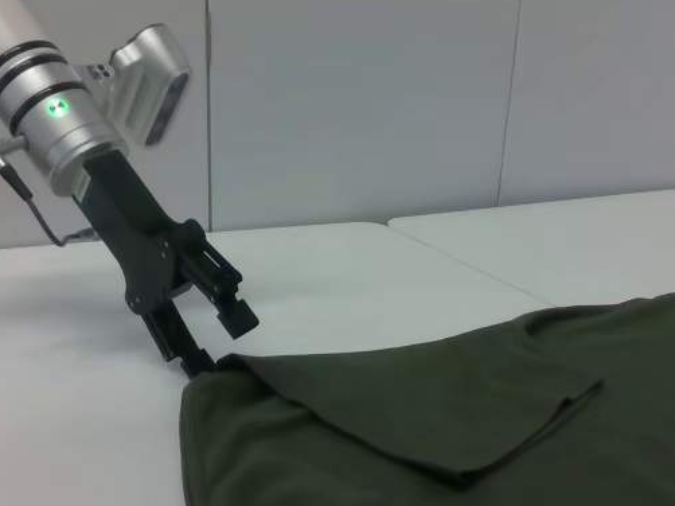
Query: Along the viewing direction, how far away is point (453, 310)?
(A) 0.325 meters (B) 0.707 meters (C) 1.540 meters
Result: (B) 0.707 meters
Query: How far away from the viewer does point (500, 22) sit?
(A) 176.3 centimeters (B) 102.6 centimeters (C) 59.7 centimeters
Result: (B) 102.6 centimeters
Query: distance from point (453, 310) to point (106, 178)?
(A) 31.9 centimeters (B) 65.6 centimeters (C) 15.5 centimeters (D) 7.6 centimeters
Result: (A) 31.9 centimeters
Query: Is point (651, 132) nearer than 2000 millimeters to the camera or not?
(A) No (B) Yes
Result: (B) Yes
